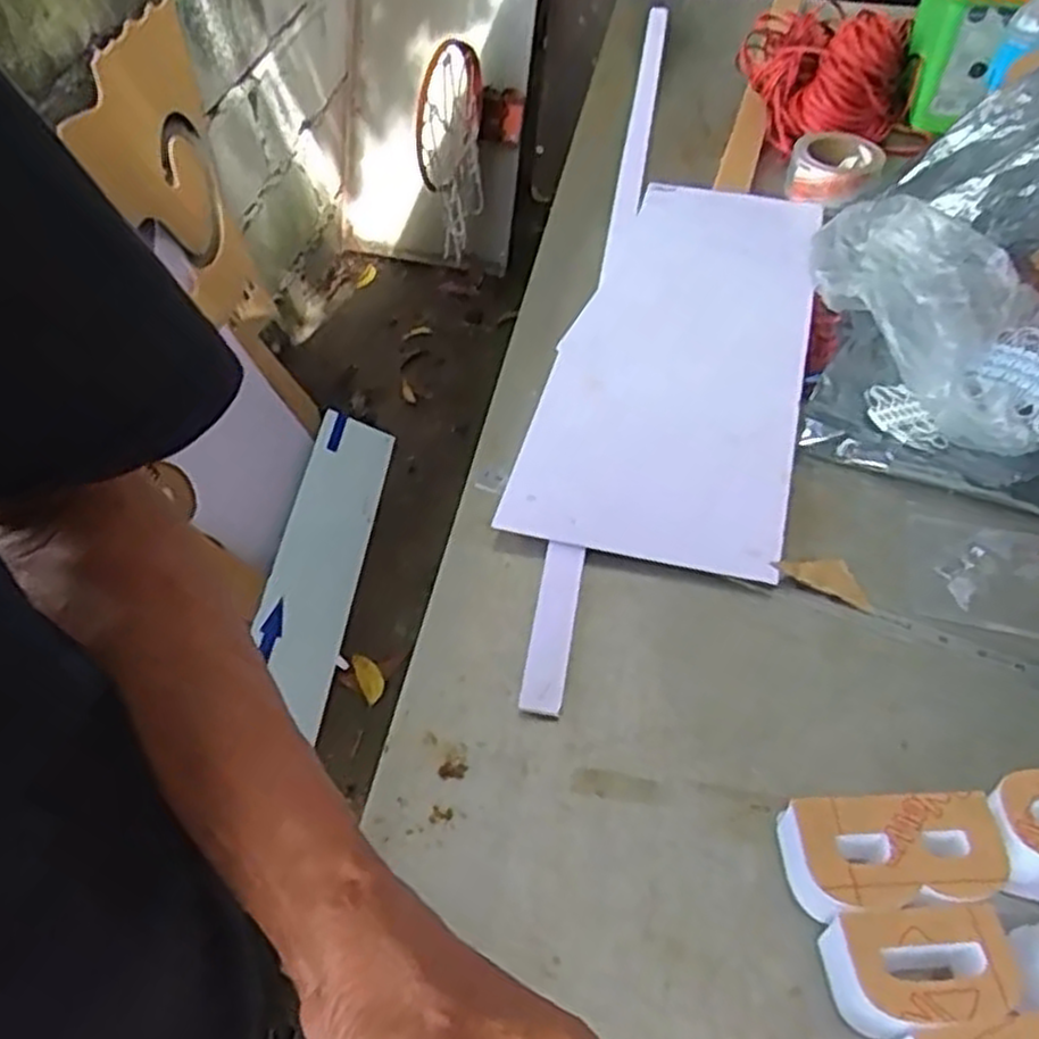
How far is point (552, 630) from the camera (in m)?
0.604
